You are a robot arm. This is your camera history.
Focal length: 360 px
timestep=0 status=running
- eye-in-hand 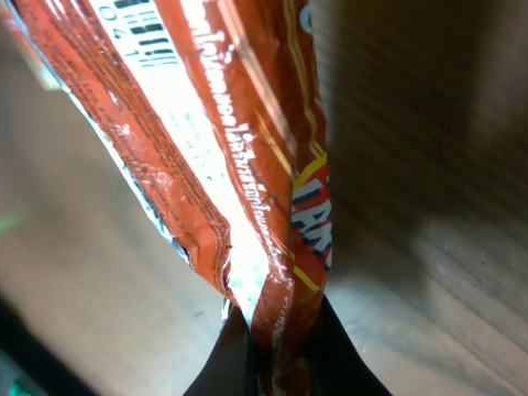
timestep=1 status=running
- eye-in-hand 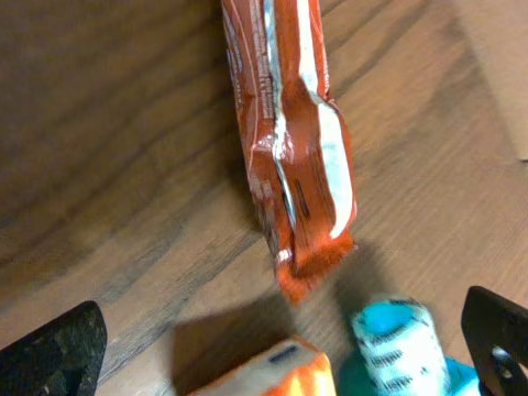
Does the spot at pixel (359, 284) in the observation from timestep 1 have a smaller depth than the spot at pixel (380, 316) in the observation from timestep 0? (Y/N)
N

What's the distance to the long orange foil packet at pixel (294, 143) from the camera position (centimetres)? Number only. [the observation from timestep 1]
12.2

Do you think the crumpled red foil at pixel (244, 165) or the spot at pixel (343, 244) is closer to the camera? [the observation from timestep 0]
crumpled red foil at pixel (244, 165)

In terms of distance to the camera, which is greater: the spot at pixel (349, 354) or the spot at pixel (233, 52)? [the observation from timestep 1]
spot at pixel (349, 354)

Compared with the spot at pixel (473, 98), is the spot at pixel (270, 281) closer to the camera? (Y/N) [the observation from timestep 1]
Y

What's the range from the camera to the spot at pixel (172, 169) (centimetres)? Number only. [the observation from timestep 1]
13.2

